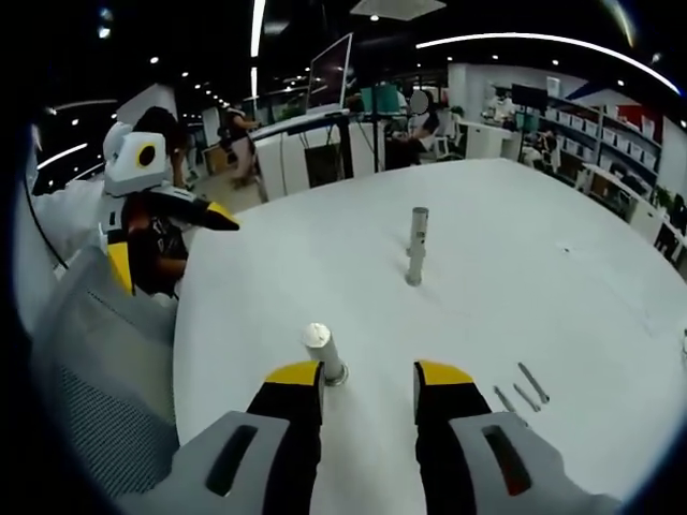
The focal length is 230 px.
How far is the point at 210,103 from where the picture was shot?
3274 mm

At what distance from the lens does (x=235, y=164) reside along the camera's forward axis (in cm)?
342.1

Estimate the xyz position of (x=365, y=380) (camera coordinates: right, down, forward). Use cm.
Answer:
(0.7, 9.7, 17.0)

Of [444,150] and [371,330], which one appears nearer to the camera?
[371,330]

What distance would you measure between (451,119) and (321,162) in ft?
6.817

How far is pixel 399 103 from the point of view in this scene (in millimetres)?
1502

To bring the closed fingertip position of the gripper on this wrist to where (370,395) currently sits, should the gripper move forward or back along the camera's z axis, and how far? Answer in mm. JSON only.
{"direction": "forward", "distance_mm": 34}

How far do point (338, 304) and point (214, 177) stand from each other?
5282 millimetres

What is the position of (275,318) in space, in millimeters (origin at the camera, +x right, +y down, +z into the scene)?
(-88, 59, 228)

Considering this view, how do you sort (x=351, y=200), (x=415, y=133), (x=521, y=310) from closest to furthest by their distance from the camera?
(x=521, y=310) → (x=351, y=200) → (x=415, y=133)

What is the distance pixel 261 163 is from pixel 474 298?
2.025 meters

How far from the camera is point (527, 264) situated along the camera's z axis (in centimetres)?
25.9

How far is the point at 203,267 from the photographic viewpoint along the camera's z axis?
12.21 inches

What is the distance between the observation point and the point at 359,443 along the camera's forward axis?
0.418 ft

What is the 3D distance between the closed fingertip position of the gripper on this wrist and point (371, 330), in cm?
8.5

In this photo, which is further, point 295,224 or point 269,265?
point 295,224

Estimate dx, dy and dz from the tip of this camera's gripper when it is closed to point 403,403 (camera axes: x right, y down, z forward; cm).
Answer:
(3.1, 4.8, 2.5)

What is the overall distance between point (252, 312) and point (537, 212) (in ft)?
1.837

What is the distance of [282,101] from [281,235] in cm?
506.6

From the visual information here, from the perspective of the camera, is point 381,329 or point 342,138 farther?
point 342,138

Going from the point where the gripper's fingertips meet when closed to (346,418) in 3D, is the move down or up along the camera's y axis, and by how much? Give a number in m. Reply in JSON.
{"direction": "down", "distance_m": 0.057}

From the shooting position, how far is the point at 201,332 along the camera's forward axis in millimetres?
212

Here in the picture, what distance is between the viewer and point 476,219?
1.184 feet

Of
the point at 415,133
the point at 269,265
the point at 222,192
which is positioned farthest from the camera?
the point at 222,192

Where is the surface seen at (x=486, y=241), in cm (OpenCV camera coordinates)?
(19.7, -3.1, 30.8)

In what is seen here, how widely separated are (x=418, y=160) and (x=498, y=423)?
2.478 metres

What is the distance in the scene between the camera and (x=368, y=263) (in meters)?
0.289
